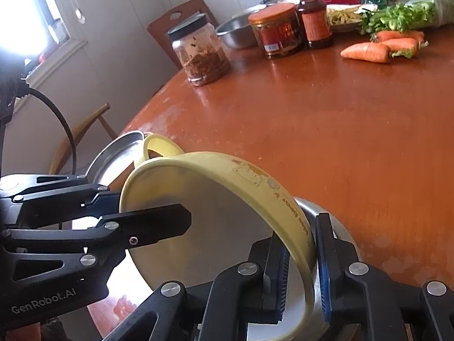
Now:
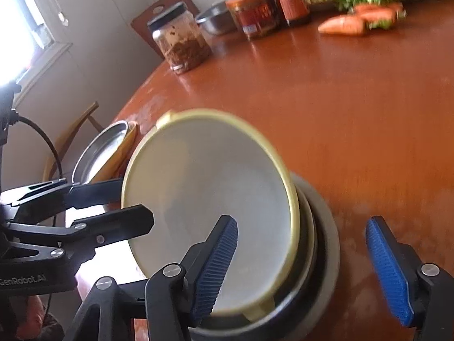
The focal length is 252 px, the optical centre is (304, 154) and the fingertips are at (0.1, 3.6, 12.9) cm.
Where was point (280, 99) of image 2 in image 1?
[302, 124]
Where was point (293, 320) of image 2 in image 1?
out of view
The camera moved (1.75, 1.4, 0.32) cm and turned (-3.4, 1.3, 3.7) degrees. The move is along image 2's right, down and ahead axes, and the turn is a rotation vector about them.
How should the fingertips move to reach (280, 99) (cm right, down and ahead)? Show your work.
In image 1: (302, 124)
Lens distortion: small
With the camera's turn undone = (302, 124) rotated by (3.4, -1.3, -3.7) degrees = (294, 109)
Disparity in x = 294 - 280 = 14 px
Pixels from centre = 294 - 304 = -10 px
Depth = (focal length * move right - pixels from centre * move ahead) / disparity = (252 * 1.75 - (-10) * 0.32) / 14 = (441 - (-3.2)) / 14 = 444.2 / 14 = 31.7 cm
Right of the camera: about -3.0 cm
Down from the camera: about -7.1 cm
Offset = (right, down, depth) - fingertips = (-3.0, -7.1, 31.7) - (0.1, 3.6, 12.9) = (-3.1, -10.7, 18.8) cm
Between the fingers? no
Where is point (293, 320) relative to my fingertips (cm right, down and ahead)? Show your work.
In image 1: out of view, so can't triangulate
Depth by eye: about 11.3 cm
Right of the camera: about -0.6 cm
Down from the camera: about 8.8 cm
Offset = (right, down, depth) - fingertips = (-0.6, 8.8, 11.3) - (0.1, 3.6, 12.9) = (-0.7, 5.2, -1.6) cm
Between the fingers? no
